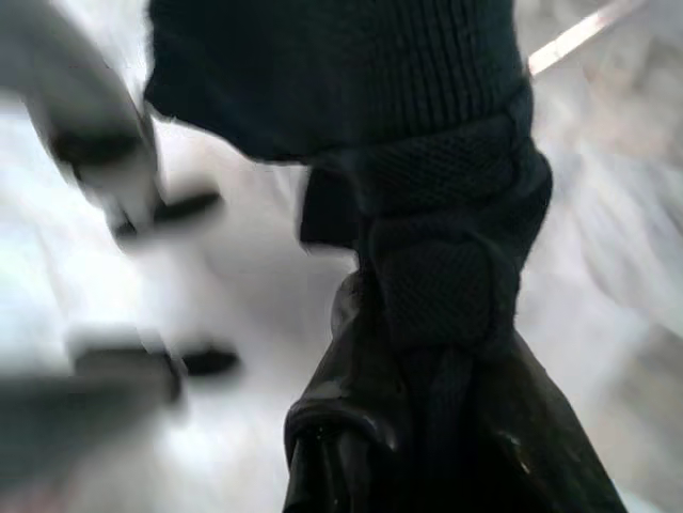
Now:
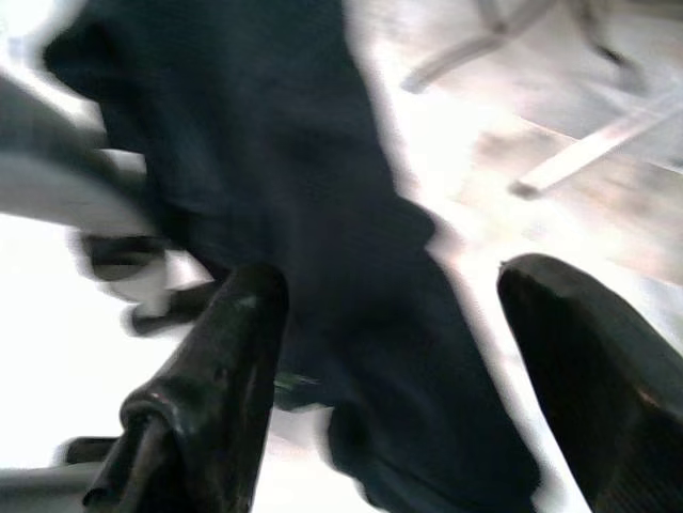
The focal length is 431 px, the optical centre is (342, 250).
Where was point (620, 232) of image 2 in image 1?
[641, 127]
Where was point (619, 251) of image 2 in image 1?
[638, 147]
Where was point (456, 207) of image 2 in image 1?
hidden
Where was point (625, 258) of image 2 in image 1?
[644, 153]
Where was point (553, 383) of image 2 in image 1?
on the gripper
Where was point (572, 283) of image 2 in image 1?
on the gripper
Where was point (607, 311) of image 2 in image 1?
on the gripper
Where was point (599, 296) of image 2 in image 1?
on the gripper
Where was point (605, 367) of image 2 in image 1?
on the gripper
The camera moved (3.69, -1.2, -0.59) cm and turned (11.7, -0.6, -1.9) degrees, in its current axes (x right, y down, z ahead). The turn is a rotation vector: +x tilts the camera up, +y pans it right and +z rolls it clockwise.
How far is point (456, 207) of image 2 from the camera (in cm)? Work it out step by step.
In image 1: hidden, so can't triangulate
Depth by eye ≈ 91.4 cm
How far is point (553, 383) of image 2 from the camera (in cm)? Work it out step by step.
In image 1: it moves with the camera, so can't triangulate
Depth by eye ≈ 7.9 cm
